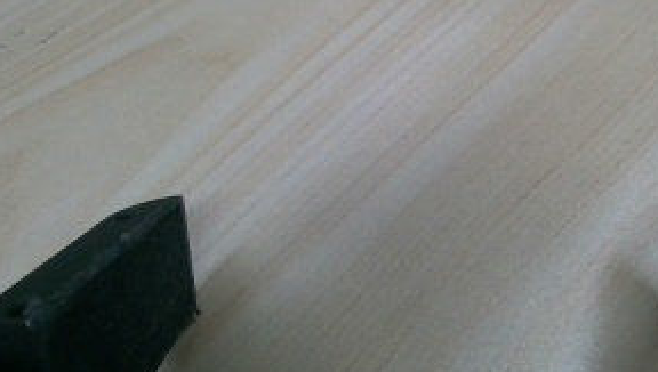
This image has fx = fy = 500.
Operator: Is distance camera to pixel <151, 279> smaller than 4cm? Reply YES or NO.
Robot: NO.
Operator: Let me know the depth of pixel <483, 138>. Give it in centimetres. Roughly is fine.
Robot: 11cm.
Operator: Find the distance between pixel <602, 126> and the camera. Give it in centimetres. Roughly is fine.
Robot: 11cm.
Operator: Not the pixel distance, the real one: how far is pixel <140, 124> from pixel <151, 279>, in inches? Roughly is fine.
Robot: 2in.
